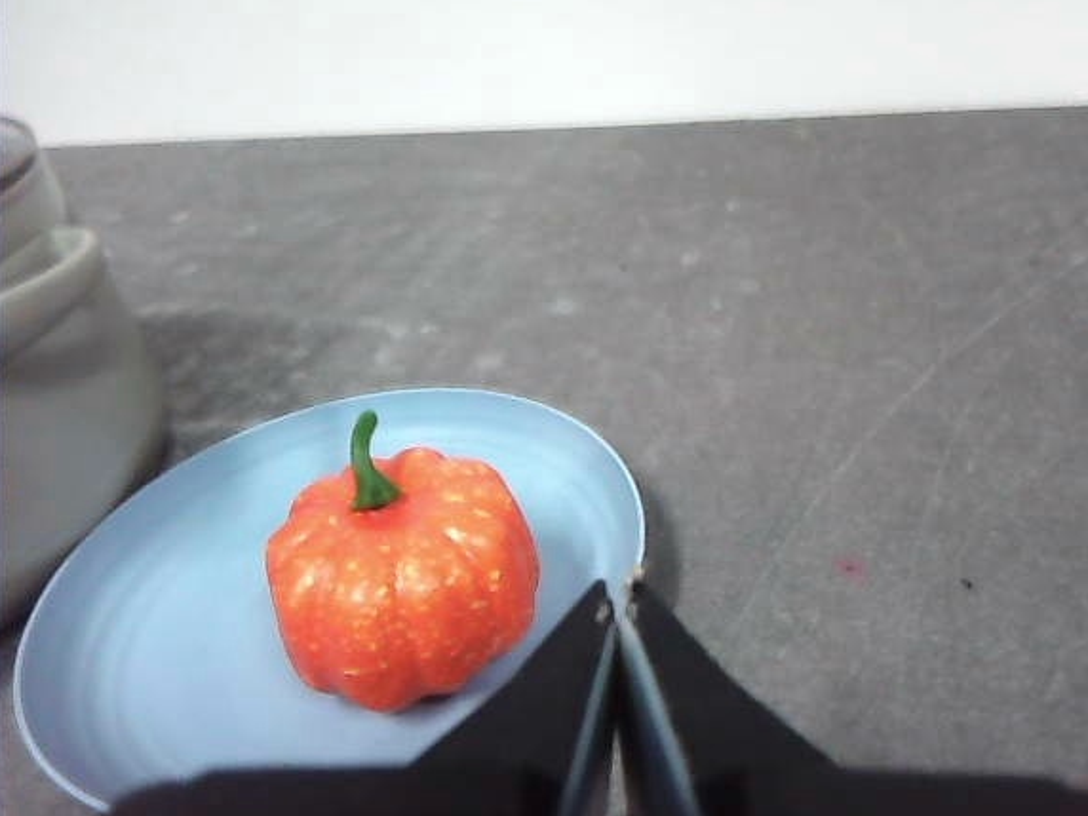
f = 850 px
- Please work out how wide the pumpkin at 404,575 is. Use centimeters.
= 7.4
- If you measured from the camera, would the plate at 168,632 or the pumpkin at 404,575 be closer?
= pumpkin
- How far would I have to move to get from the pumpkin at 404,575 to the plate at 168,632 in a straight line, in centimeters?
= 11.9
